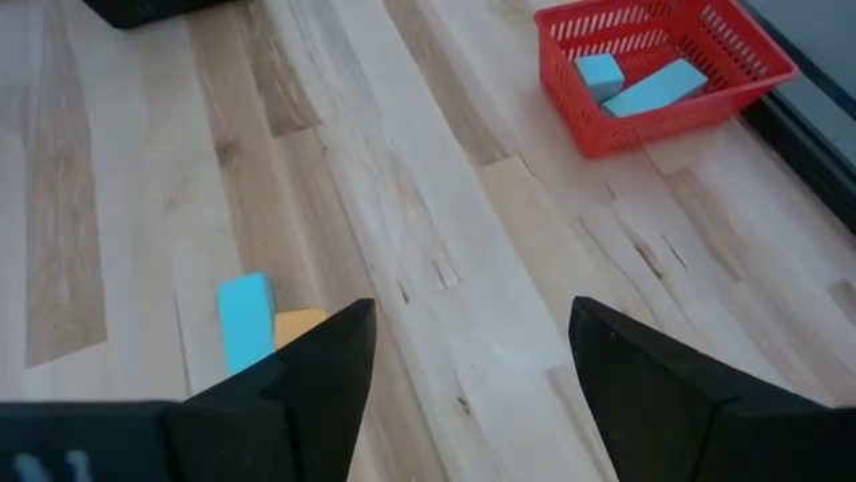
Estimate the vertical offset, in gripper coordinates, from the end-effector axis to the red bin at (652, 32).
The TCP, moving up or down in the end effector's frame to center on the red bin at (652, 32), needs to go 9.5 centimeters up.
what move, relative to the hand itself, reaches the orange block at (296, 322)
Travel 8.8 centimeters to the left, 6.9 centimeters down and 11.3 centimeters forward.
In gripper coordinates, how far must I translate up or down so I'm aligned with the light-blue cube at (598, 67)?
The up/down move of the end effector in its own frame that lines it up with the light-blue cube at (598, 67) is 6.7 centimeters up.
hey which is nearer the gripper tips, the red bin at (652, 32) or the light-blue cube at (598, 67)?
Should be the light-blue cube.
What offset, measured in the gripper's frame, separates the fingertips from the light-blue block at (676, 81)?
17.8 centimeters to the right, 5.8 centimeters up and 26.3 centimeters forward to get there.
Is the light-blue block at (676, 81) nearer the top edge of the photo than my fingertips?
Yes.
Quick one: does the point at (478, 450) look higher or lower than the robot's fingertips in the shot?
In the shot, the point at (478, 450) appears lower than the robot's fingertips.
